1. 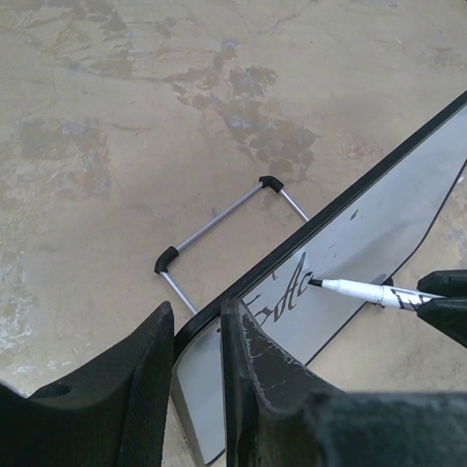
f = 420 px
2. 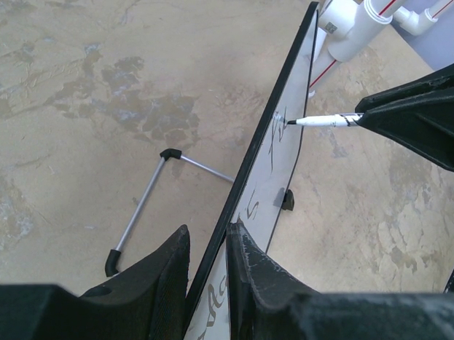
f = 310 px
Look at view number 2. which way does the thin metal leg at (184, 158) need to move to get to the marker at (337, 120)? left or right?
right

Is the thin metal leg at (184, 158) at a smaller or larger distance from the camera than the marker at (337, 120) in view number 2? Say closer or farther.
farther

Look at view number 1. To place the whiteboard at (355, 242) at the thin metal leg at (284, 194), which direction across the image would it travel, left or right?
left

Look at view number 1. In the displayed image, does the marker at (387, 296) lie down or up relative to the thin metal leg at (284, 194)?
down

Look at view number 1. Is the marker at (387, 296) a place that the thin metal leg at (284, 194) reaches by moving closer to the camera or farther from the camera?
closer

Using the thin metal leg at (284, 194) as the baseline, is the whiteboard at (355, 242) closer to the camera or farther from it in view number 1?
closer

